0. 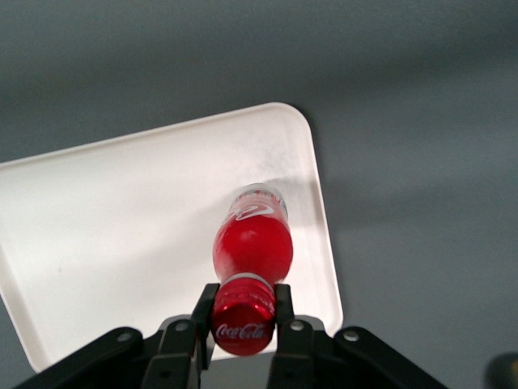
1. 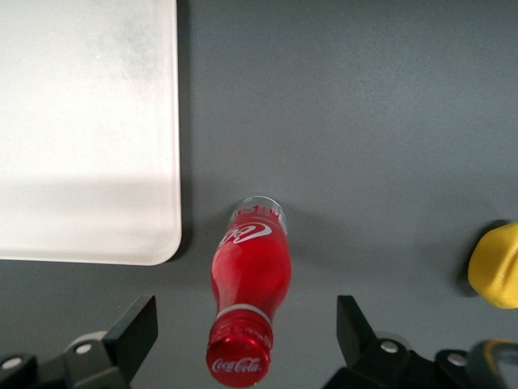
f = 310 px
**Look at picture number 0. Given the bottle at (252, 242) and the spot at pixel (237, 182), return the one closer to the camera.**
The bottle at (252, 242)

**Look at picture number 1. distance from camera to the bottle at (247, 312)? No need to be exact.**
14 cm

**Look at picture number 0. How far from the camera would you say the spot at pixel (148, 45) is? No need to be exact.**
30 cm

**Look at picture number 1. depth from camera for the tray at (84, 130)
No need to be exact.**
28 cm

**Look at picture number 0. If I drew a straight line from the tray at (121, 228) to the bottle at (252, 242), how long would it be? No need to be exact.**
22 cm

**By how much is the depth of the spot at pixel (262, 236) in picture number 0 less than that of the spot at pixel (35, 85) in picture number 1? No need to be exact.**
9 cm

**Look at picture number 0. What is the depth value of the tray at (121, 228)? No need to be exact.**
34 cm

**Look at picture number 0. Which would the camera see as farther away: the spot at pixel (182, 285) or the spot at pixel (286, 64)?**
The spot at pixel (182, 285)

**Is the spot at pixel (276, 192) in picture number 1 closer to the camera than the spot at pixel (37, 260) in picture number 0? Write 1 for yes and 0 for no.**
1

